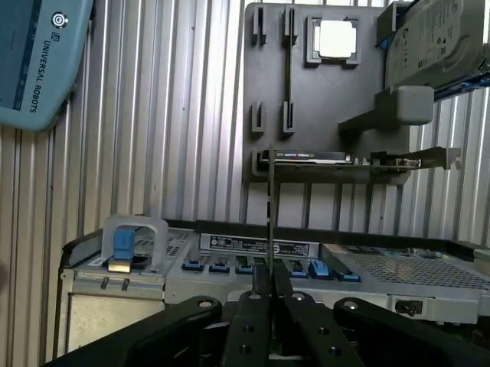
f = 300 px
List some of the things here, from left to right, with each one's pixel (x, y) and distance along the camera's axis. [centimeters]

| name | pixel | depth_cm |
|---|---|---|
| gray computer chassis | [95, 302] | 20.9 |
| white square chip | [338, 39] | 35.1 |

